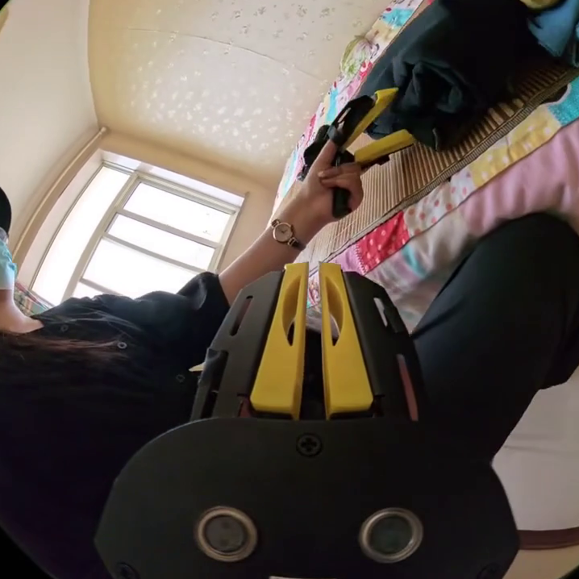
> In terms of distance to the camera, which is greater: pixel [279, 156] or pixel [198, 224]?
Pixel [198, 224] is more distant.
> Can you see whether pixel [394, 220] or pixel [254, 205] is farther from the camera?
The more distant is pixel [254, 205].
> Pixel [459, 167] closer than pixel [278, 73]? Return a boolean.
True
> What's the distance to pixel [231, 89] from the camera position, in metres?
I'd estimate 1.37 m.
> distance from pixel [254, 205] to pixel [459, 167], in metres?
Looks like 2.24 m.
